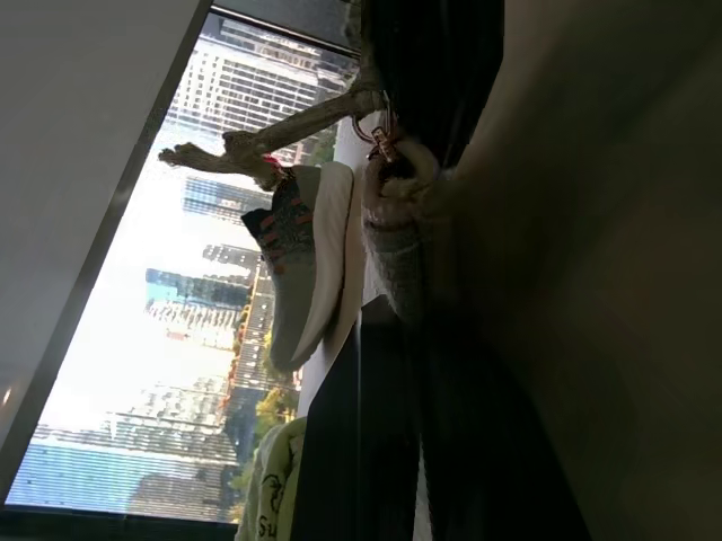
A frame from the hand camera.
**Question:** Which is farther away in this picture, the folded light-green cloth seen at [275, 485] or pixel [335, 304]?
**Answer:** pixel [335, 304]

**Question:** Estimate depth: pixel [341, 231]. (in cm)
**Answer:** 46.5 cm

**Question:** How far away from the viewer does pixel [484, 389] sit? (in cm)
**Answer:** 6.5 cm

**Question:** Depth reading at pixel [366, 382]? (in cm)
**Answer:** 6.6 cm

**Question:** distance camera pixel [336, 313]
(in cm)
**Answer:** 43.1 cm

